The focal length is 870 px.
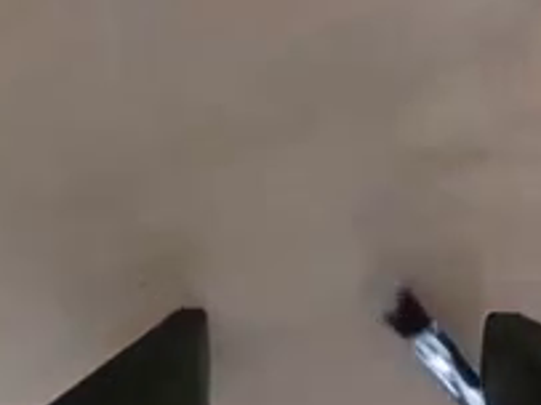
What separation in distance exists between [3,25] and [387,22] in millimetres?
43

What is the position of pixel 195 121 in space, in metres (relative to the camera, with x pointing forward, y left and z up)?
(0.101, 0.009, 0.010)

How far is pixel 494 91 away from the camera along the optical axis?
4.13 inches

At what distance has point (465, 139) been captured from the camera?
107mm

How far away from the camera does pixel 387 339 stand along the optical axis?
0.116 m

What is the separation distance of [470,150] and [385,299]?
0.023 meters

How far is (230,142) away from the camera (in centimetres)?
10.3

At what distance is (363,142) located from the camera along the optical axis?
0.105 m

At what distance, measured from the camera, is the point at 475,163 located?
4.26 inches

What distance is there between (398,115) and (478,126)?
10 mm

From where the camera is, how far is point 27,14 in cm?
9.4

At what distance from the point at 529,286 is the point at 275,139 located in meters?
0.041

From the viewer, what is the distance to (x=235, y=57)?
99mm

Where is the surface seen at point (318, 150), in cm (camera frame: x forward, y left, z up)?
(10.5, -0.6, 0.6)

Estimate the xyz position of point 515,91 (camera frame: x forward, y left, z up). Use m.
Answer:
(0.105, -0.030, 0.014)

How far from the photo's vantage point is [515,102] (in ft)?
0.348

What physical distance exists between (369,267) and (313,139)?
0.063ft
